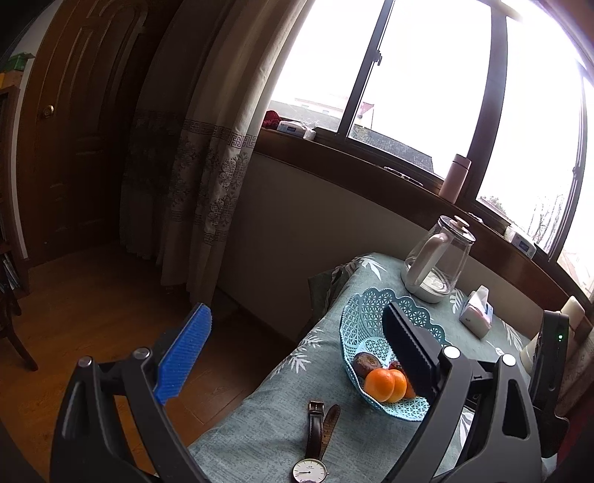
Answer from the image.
[request] Which is the more distant of the light blue lattice basket at [356, 331] and the surface at [232, 299]? Reply in plain English.
[reply] The surface at [232, 299] is more distant.
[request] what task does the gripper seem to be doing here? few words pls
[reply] Tabletop pick-and-place, probably
[request] what is distance of the surface at [329, 436] to the camera
No need to be exact. Reply in plain English.
[reply] Depth: 164 mm.
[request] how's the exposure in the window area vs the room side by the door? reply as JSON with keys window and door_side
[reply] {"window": "overexposed", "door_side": "dim"}
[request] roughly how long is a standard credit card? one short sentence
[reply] A standard credit card is about 8.6 cm long.
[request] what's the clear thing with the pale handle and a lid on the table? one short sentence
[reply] It's a glass kettle or pitcher.
